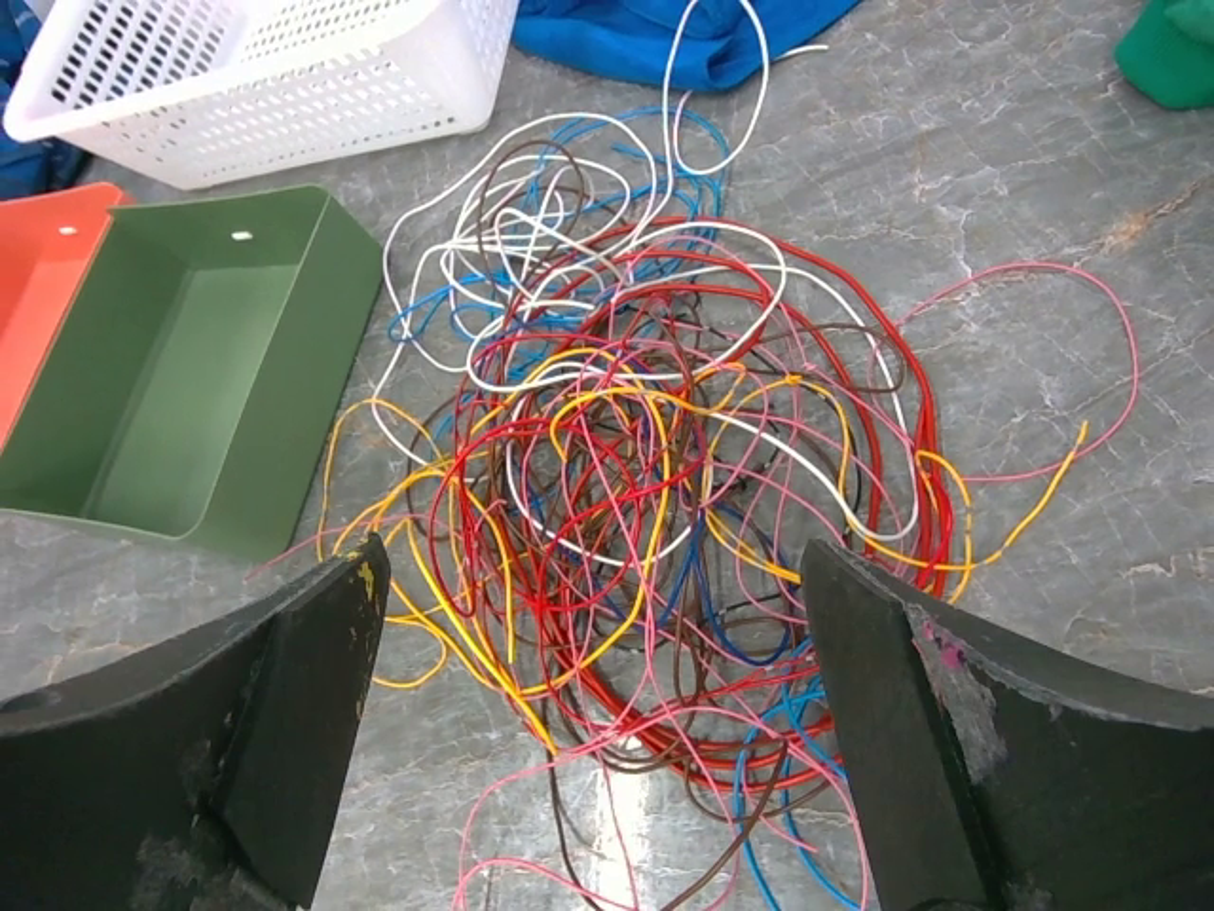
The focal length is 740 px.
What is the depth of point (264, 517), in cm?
37.5
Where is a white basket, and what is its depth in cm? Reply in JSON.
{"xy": [200, 93], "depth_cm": 40.1}
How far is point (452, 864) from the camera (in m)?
0.304
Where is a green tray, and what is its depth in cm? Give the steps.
Position in the image: (186, 393)
Opposite edges: (132, 535), (252, 195)
Apparent span = √((252 − 132)² + (535 − 195)²) = 361 px
Real span ≈ 21.5 cm
Distance from the camera = focal length × real span ÷ apparent span = 740 × 21.5 ÷ 361 = 44.1 cm
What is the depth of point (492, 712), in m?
0.321
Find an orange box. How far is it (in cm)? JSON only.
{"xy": [52, 232], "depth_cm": 54.3}
